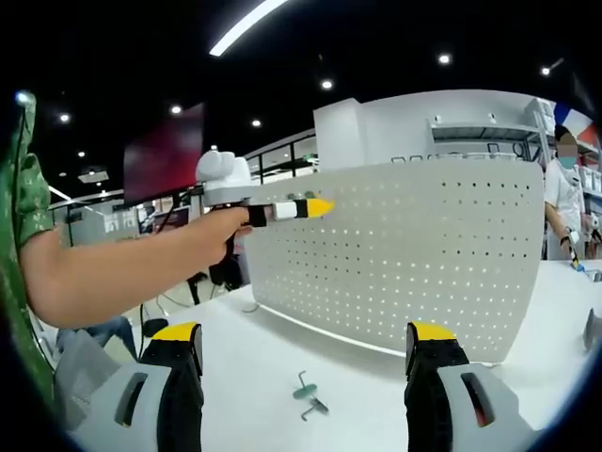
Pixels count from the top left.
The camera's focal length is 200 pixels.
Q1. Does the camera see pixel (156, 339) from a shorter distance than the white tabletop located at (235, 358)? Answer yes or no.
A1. yes

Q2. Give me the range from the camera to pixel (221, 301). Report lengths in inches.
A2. 25.3 inches.

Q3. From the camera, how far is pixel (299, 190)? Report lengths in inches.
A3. 16.4 inches, roughly.

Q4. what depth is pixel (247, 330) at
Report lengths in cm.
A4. Around 47.1 centimetres.

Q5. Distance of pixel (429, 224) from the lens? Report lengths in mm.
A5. Pixel (429, 224) sits about 264 millimetres away.

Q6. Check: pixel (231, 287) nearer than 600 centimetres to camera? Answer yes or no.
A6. yes

